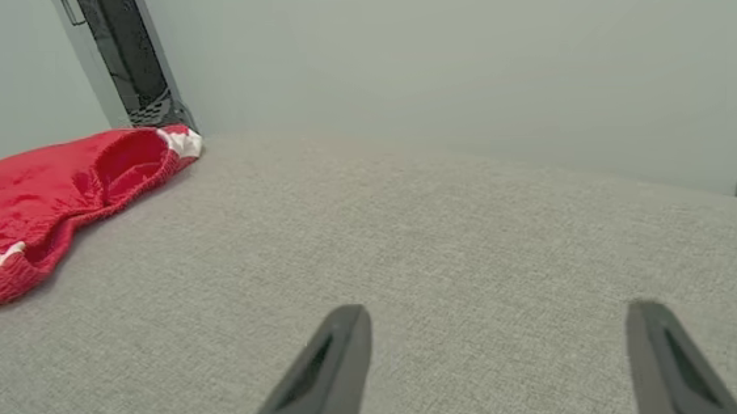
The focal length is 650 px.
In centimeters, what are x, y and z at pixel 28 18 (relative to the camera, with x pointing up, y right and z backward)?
(23.1, -41.8, -89.6)

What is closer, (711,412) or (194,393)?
(711,412)

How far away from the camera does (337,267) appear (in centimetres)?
37.1

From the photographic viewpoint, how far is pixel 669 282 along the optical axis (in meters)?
0.297

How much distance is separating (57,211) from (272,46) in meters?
0.604

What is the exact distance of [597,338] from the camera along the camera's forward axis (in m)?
0.271

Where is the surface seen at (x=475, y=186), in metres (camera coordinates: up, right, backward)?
(0.014, 0.072, -0.439)

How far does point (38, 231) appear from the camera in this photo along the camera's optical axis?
467 millimetres

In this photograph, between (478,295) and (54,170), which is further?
(54,170)

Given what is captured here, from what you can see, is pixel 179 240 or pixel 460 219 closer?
pixel 460 219

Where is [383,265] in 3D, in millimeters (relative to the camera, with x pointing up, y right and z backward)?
(-33, 8, -363)

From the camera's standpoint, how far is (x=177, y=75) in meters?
1.247

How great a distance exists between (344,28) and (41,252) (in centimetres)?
57.7

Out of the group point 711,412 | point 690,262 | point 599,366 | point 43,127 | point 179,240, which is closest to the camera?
point 711,412

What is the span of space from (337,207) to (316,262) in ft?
0.233

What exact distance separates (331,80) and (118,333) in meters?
0.686

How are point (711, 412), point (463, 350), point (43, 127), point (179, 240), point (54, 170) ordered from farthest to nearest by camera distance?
1. point (43, 127)
2. point (54, 170)
3. point (179, 240)
4. point (463, 350)
5. point (711, 412)

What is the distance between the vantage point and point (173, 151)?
55.6cm

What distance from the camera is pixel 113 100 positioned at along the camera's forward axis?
1005 millimetres

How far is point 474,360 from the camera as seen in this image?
0.277 m

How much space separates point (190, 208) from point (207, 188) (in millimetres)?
38

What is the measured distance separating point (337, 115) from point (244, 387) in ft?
2.475

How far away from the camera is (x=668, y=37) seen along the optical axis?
2.104 feet
